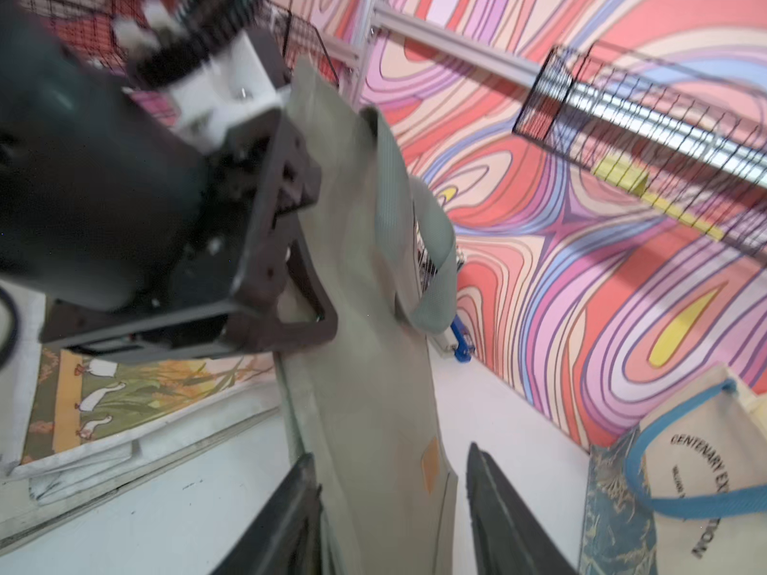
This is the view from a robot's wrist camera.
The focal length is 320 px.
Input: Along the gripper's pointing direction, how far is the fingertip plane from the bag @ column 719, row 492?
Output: About 14.1 cm.
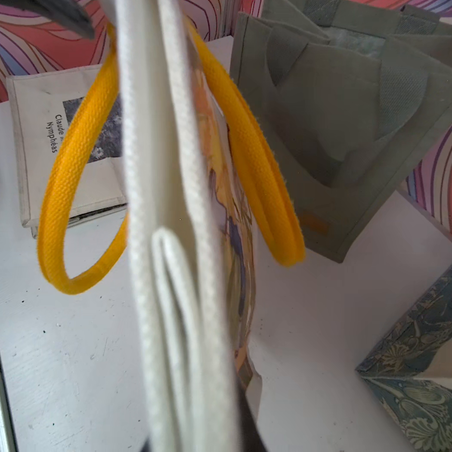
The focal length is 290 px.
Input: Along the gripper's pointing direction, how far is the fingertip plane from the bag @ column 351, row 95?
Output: About 27.7 cm.
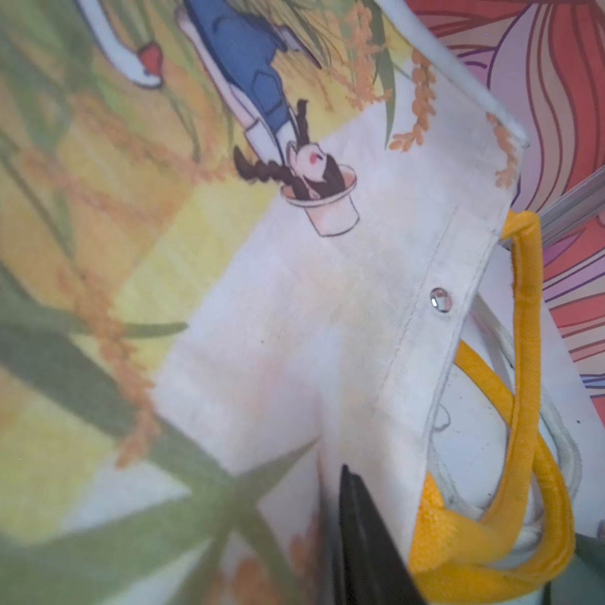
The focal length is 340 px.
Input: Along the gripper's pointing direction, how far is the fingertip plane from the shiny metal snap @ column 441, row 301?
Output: About 5.8 cm.
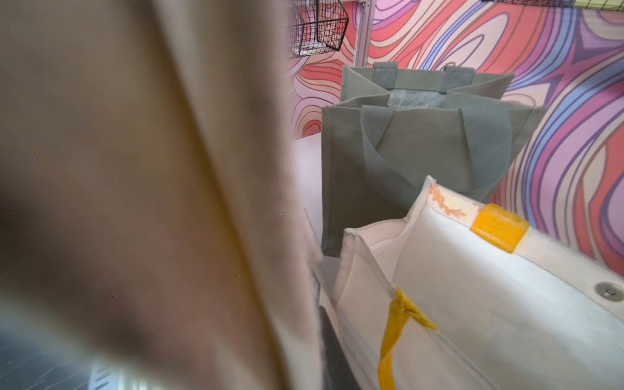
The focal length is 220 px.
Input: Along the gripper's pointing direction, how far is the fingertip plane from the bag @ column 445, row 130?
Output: About 22.4 cm.
